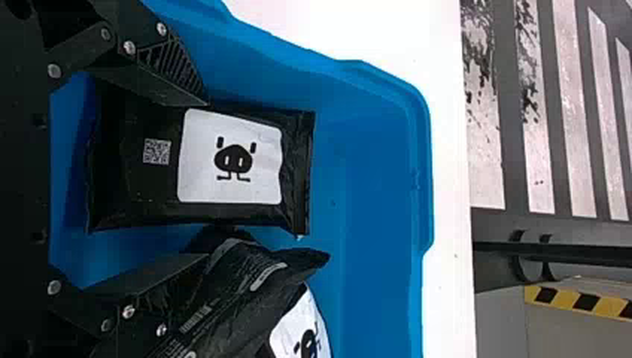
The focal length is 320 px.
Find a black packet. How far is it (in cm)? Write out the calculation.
Pixel: (197, 169)
Edge pixels: (88, 156), (308, 169)
Span in pixels = √((308 − 88)² + (169 − 156)²) = 220 px
True span ≈ 13.2 cm
Distance = focal length × true span ÷ span in pixels = 320 × 13.2 ÷ 220 = 19.2 cm
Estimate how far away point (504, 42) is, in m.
2.20
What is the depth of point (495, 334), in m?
1.70
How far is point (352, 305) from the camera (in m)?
0.26
